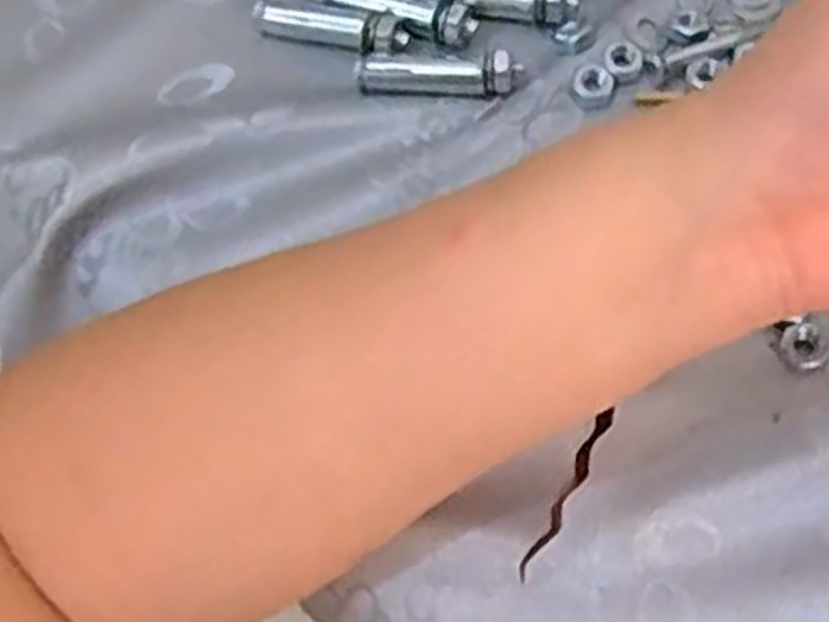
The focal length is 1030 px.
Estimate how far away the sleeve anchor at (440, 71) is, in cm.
33.2
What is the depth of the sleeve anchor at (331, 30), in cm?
34.5
